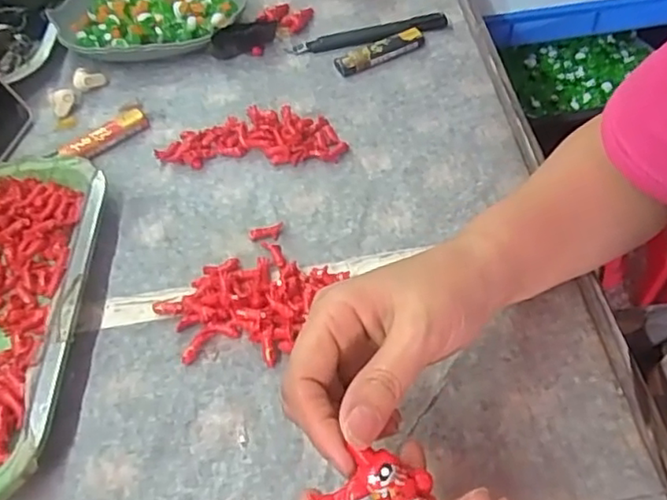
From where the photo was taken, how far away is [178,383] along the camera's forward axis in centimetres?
37.1

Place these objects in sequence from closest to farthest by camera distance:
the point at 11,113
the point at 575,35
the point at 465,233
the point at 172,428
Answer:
the point at 465,233 < the point at 172,428 < the point at 11,113 < the point at 575,35

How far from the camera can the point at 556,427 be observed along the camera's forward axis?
1.080ft

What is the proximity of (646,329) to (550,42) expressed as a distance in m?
0.539

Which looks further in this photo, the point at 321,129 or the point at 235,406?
the point at 321,129

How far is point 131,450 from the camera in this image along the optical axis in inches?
13.82

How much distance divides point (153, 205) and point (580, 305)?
294mm

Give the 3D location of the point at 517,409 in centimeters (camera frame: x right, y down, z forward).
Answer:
(9.8, 8.3, 33.8)

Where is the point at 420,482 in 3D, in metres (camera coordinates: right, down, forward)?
(0.033, 0.086, 0.246)

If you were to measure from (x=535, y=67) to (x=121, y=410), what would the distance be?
0.709 m

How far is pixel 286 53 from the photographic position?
0.540 metres

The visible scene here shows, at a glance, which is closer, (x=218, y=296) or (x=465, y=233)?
(x=465, y=233)

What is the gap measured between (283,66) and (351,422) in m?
0.362

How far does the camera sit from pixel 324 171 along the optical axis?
0.452 m

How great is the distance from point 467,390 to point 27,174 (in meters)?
0.338

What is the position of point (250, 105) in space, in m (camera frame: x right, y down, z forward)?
(-0.066, -0.120, 0.502)

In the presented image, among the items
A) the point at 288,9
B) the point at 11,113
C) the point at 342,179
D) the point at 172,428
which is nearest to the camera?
the point at 172,428

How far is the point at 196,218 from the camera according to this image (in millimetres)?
441

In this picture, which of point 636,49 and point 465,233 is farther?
point 636,49

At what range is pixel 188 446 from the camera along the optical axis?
34.8cm

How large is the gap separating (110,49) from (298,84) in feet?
0.530

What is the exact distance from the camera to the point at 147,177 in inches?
18.43

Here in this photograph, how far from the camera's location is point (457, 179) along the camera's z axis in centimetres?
43.4
